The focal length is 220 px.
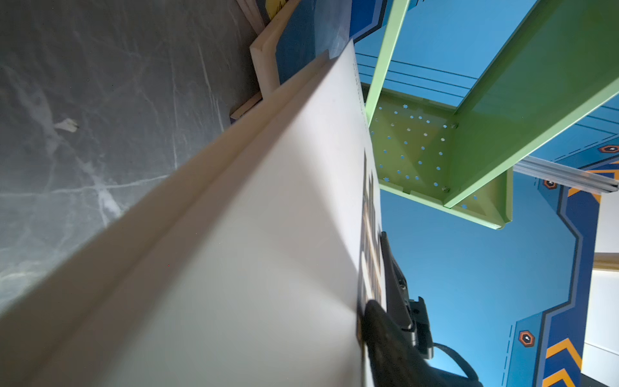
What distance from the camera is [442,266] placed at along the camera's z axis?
751 mm

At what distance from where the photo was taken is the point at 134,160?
134mm

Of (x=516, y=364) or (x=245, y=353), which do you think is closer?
(x=245, y=353)

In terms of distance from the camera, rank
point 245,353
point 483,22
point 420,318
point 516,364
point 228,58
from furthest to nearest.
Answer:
point 516,364 → point 483,22 → point 420,318 → point 228,58 → point 245,353

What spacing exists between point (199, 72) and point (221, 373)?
17.5cm

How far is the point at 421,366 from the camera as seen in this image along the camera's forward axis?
0.205 feet

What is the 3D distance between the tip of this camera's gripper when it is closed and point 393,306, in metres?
0.15

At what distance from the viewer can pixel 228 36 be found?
0.18 meters

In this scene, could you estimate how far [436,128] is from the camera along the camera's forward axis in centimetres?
40.0

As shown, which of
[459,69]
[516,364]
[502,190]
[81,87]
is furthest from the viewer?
[516,364]

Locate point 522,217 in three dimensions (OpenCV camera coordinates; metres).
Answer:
(0.770, 0.091, 0.755)

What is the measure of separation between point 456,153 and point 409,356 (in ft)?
1.27

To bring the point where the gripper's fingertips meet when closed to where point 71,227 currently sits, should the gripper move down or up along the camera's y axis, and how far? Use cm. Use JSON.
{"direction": "up", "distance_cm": 3.2}

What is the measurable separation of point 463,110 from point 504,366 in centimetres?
77.3

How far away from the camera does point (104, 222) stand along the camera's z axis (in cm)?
12.9

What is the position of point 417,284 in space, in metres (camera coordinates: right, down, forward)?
(0.398, 0.306, 0.748)

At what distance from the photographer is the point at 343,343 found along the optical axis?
75mm

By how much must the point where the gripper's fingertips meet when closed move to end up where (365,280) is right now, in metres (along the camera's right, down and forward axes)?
(0.034, -0.007, 0.018)

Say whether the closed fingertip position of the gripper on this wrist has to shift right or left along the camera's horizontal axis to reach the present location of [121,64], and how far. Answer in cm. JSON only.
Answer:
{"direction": "left", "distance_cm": 9.2}

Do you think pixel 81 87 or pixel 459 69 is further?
pixel 459 69

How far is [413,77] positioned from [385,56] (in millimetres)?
576

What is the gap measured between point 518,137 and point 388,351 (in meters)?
0.27

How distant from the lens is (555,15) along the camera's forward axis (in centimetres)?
22.9

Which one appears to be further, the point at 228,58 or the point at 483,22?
the point at 483,22

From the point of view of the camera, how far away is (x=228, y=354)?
0.04 meters

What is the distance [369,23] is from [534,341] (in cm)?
100.8

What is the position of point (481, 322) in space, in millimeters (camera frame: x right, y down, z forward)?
(583, 399, 700)
